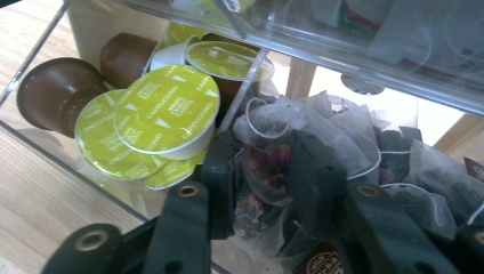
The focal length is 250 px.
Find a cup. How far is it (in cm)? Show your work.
Pixel: (63, 82)
Endpoints: (34, 126), (82, 61)
Apparent size = sqrt((82 - 34)^2 + (126 - 61)^2) = 81 px
Real size: about 5.0 cm
Depth = focal length * real size / apparent size = 250 * 5.0 / 81 = 15.4 cm
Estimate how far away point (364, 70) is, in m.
0.09
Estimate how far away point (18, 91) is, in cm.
14.2
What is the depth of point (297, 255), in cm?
10.3
